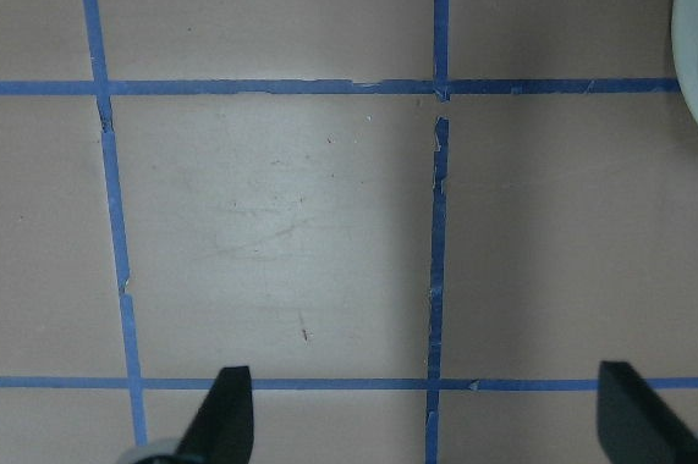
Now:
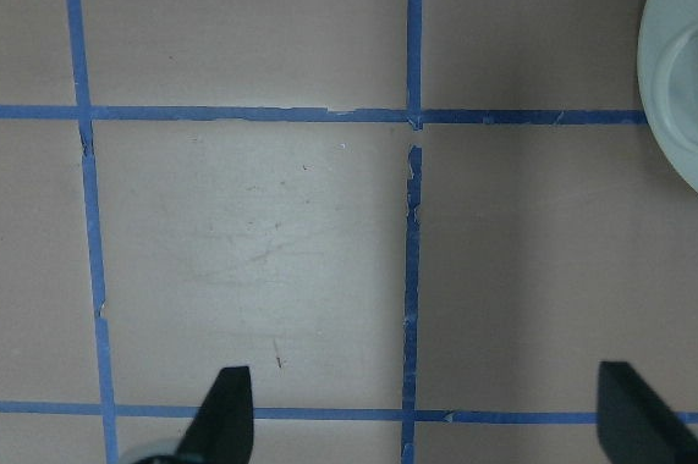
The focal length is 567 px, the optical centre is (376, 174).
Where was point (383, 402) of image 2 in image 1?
[408, 372]
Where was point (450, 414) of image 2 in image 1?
[475, 382]
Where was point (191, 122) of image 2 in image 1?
[212, 96]
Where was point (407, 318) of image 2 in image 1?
[433, 289]
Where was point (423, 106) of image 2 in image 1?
[450, 77]
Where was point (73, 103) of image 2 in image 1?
[91, 78]
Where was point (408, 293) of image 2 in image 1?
[434, 265]
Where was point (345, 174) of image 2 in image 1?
[370, 147]
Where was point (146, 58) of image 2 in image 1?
[164, 30]
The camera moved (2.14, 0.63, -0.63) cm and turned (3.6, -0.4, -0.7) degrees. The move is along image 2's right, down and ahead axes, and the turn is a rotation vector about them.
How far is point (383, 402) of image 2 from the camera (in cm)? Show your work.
In image 1: (408, 372)
Lens distortion: small
Without the rotation = (408, 372) rotated by (-3.6, 0.4, 0.7) degrees = (410, 413)
Parallax in x = 410 - 383 = 27 px
Pixels from centre = 410 - 376 = 34 px
Depth = (focal length * move right - pixels from centre * move ahead) / parallax = (567 * 2.14 - 34 * (-0.63)) / 27 = (1213.38 - (-21.42)) / 27 = 1234.8 / 27 = 45.7 cm
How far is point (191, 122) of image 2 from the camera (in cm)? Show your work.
In image 1: (212, 96)
Lens distortion: small
Without the rotation = (212, 96) rotated by (-3.6, 0.4, 0.7) degrees = (218, 130)
Parallax in x = 218 - 191 = 27 px
Pixels from centre = 218 - 376 = -158 px
Depth = (focal length * move right - pixels from centre * move ahead) / parallax = (567 * 2.14 - (-158) * (-0.63)) / 27 = (1213.38 - 99.54) / 27 = 1113.84 / 27 = 41.3 cm
